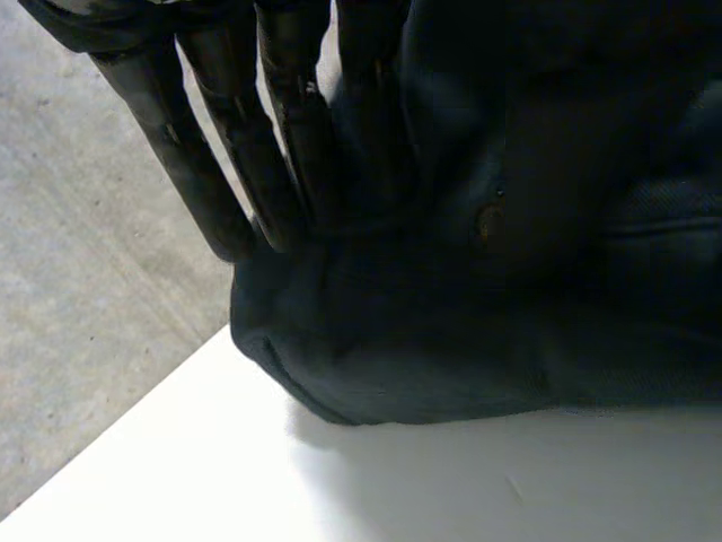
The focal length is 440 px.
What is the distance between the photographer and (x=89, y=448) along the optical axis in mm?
458

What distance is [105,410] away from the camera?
0.487 m

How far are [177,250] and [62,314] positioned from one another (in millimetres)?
139

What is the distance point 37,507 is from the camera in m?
0.398

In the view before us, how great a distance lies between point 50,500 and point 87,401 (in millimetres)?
108

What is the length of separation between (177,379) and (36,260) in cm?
19.6

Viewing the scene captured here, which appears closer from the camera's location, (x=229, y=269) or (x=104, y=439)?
(x=104, y=439)

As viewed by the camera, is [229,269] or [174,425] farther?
[229,269]

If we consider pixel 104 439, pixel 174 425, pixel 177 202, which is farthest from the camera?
pixel 177 202

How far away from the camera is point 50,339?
467 millimetres

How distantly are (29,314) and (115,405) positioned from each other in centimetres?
13.2

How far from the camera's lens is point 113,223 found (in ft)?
1.659

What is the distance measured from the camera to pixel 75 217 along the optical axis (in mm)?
487

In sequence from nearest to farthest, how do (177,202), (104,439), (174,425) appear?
1. (174,425)
2. (104,439)
3. (177,202)

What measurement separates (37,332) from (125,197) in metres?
0.173

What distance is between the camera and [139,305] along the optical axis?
514 mm

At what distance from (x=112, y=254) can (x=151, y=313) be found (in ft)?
0.262

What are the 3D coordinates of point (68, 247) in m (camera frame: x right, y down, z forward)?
(-0.322, -0.030, 0.482)

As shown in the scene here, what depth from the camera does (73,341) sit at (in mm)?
478

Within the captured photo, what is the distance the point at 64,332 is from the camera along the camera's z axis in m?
0.474

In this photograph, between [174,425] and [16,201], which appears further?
[16,201]

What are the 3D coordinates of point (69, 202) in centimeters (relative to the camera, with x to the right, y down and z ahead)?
(-32.4, -8.0, 48.5)

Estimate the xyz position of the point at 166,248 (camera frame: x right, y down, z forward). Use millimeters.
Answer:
(-236, -31, 533)
